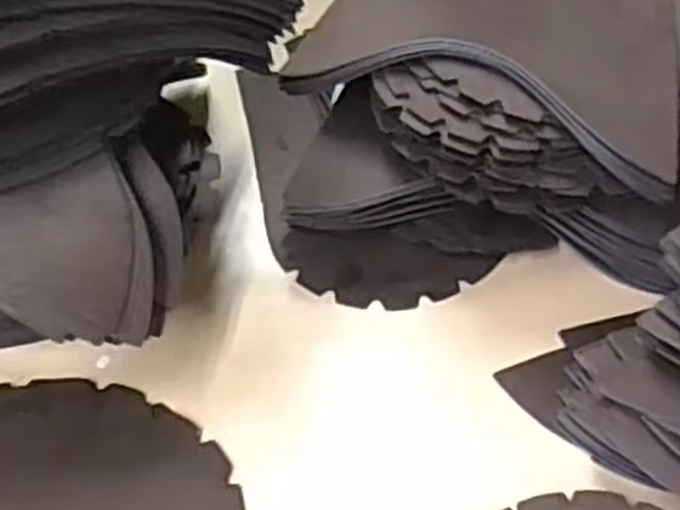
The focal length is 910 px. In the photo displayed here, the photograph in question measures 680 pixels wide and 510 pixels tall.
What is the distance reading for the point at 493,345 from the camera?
540 mm

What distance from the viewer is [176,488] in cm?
48.2

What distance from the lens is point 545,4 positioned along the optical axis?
0.53 m

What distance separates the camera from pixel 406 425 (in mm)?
516

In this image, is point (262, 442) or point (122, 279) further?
point (262, 442)

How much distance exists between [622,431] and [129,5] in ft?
1.05

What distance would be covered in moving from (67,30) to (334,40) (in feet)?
0.59

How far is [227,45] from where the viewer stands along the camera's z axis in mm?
484

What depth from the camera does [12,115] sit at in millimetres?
443

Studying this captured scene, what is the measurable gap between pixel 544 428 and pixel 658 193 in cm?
14.3

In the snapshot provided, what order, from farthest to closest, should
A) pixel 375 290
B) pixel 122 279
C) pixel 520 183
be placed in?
pixel 375 290 → pixel 520 183 → pixel 122 279

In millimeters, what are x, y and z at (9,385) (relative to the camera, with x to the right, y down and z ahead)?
(-181, 71, 515)

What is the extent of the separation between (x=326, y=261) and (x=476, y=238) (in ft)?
0.31

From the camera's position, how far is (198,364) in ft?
1.75

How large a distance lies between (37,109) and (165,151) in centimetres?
10.4

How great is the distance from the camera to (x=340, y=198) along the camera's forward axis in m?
0.54

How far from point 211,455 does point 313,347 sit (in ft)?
0.29

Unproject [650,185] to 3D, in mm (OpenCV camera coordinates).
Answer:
(165, -37, 474)

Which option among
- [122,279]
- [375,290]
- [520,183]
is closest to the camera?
[122,279]

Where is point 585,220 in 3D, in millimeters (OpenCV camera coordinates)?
(148, -21, 542)

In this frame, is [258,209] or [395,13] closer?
[395,13]

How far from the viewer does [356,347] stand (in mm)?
544
